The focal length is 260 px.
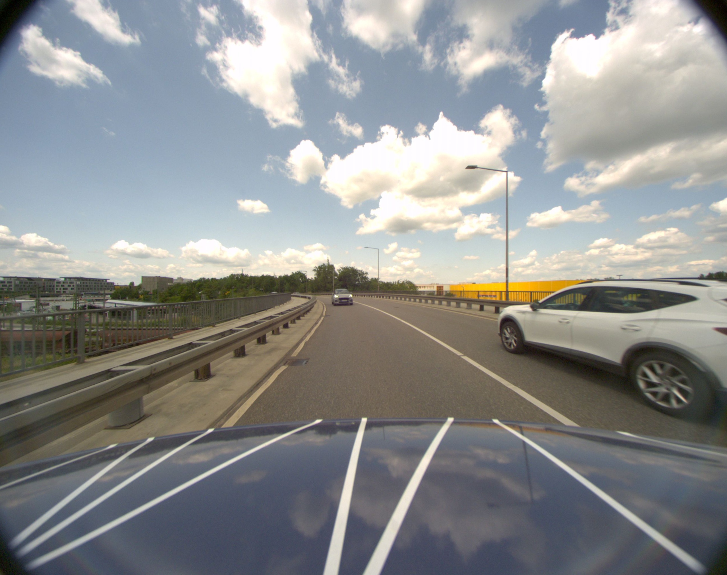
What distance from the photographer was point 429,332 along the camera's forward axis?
29.9 ft

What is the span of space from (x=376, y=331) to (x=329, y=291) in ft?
216

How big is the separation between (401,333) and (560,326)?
205 inches

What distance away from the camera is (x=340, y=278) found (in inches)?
3082

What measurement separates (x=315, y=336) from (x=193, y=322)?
155 inches

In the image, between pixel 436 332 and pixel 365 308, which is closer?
pixel 436 332

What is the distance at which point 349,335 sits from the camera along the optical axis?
9106mm

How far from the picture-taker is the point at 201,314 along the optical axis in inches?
344

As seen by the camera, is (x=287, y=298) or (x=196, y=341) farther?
(x=287, y=298)

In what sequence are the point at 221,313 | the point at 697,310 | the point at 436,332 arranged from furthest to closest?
the point at 221,313, the point at 436,332, the point at 697,310

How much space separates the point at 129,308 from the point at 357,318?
96.9m

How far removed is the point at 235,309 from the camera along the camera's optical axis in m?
11.5

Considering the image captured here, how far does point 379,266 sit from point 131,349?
40.6m

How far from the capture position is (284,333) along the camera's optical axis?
9113 mm

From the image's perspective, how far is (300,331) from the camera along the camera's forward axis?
976 cm

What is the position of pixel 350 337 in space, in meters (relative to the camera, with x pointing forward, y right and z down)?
(8.59, -0.47, 1.59)

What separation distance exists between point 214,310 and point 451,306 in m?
14.0

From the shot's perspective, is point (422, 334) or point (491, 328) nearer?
point (422, 334)

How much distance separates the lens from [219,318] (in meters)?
10.0

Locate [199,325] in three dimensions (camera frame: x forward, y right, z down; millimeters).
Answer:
(8624, -5594, 1191)

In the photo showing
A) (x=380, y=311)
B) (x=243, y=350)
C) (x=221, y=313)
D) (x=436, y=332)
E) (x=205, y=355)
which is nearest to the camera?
(x=205, y=355)

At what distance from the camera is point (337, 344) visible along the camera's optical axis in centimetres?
764

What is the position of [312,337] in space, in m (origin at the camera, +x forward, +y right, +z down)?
(8.79, -1.82, 1.62)
